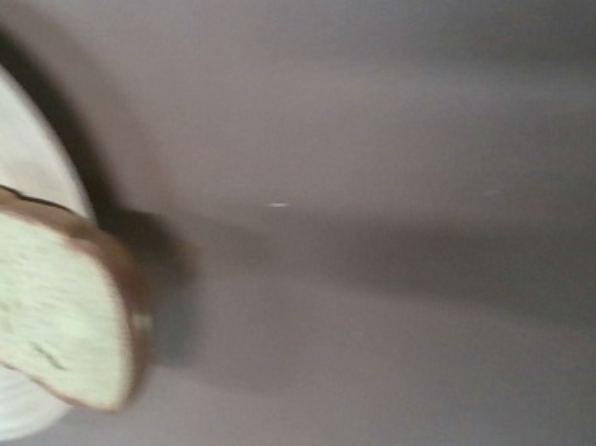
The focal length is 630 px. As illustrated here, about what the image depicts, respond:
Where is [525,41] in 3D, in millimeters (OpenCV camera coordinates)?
(84, -68, 246)

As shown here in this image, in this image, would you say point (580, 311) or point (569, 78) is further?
point (580, 311)

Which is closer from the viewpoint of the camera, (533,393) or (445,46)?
(445,46)

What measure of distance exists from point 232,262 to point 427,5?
0.158 metres

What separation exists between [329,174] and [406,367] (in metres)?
0.104

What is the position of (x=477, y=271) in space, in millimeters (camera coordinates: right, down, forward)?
(78, 21, 286)

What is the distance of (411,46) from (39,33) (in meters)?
0.195

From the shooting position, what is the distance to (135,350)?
28.5 centimetres

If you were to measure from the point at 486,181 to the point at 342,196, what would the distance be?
6.3 centimetres

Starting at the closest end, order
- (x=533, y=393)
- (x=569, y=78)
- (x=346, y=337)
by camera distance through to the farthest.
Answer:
1. (x=569, y=78)
2. (x=533, y=393)
3. (x=346, y=337)

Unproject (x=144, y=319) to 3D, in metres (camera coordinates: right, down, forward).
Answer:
(-0.071, 0.045, 0.285)

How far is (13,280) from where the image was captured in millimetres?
308

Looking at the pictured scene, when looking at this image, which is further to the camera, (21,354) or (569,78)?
(21,354)

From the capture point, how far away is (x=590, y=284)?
271 mm

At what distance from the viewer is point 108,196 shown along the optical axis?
0.349 meters

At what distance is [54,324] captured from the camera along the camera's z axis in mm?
302

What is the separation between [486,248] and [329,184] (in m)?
0.074

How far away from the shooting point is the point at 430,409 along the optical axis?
12.68 inches

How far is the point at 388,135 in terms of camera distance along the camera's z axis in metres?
0.278

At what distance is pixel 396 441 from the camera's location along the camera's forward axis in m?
0.338

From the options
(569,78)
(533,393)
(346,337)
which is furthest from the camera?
(346,337)

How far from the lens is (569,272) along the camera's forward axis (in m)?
0.273
